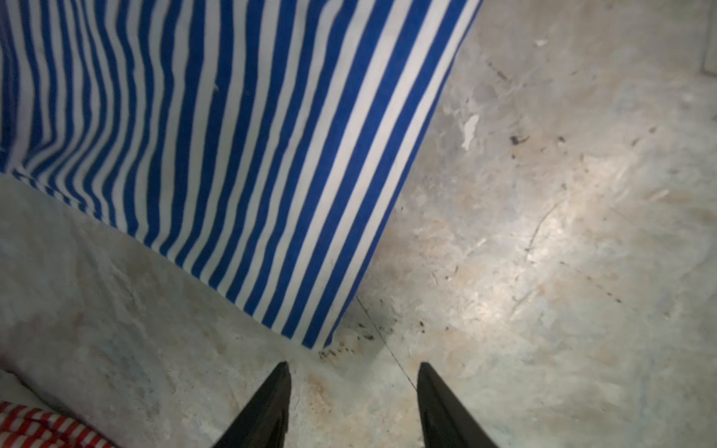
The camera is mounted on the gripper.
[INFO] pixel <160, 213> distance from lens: 130 mm
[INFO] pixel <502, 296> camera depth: 107 mm
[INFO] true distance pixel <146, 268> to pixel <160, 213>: 37 mm
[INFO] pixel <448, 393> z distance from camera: 76 mm
